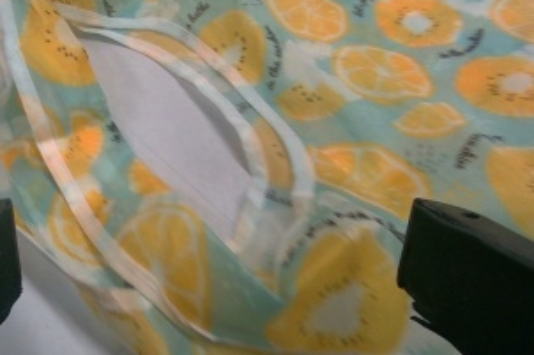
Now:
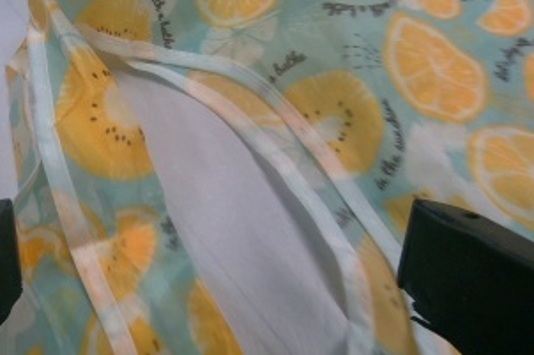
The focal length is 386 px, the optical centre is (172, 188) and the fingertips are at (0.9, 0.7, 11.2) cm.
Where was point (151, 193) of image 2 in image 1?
[95, 98]
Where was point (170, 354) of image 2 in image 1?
[114, 201]
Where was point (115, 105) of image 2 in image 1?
[64, 31]
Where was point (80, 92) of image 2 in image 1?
[37, 24]
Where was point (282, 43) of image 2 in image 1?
out of view
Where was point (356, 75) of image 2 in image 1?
[244, 10]
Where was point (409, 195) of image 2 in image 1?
[289, 89]
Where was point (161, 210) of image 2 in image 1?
[105, 115]
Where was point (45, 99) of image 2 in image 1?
[11, 33]
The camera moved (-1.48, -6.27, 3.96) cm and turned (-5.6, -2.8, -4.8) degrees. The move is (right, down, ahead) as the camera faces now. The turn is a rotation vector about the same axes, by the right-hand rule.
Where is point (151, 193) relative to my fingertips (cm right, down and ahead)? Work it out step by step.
In image 1: (95, 98)
Lens distortion: small
Corrected for the turn = (95, 98) rotated by (5.6, 2.8, 4.8) degrees = (122, 53)
Parallax in y = 53 - 193 = -140 px
Pixels from centre = 53 - 188 = -135 px
Depth = (focal length * move down - pixels from centre * move ahead) / parallax = (386 * (-6.27) - (-135) * 3.96) / (-140) = (-2420.22 - (-534.6)) / (-140) = -1885.62 / (-140) = 13.5 cm
Right of the camera = (x - centre x) * depth / focal length = (151 - 172) * 13.5 / 386 = -0.7 cm
Down from the camera = (y - centre y) * depth / focal length = (193 - 188) * 13.5 / 386 = 0.2 cm
Offset = (right, down, depth) - fingertips = (-0.7, 0.2, 13.5) - (0.9, 0.7, 11.2) = (-1.6, -0.5, 2.3) cm
Would closing now pinch that exact spot? no
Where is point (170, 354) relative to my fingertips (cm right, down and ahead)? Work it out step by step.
In image 1: (114, 201)
Lens distortion: small
Corrected for the turn = (114, 201) rotated by (5.6, 2.8, 4.8) degrees = (134, 159)
Parallax in y = 159 - 354 = -195 px
Pixels from centre = 159 - 188 = -29 px
Depth = (focal length * move down - pixels from centre * move ahead) / parallax = (386 * (-6.27) - (-29) * 3.96) / (-195) = (-2420.22 - (-114.84)) / (-195) = -2305.38 / (-195) = 11.8 cm
Right of the camera = (x - centre x) * depth / focal length = (170 - 172) * 11.8 / 386 = -0.1 cm
Down from the camera = (y - centre y) * depth / focal length = (354 - 188) * 11.8 / 386 = 5.1 cm
Offset = (right, down, depth) - fingertips = (-0.1, 5.1, 11.8) - (0.9, 0.7, 11.2) = (-1.0, 4.4, 0.6) cm
Would closing now pinch that exact spot? no
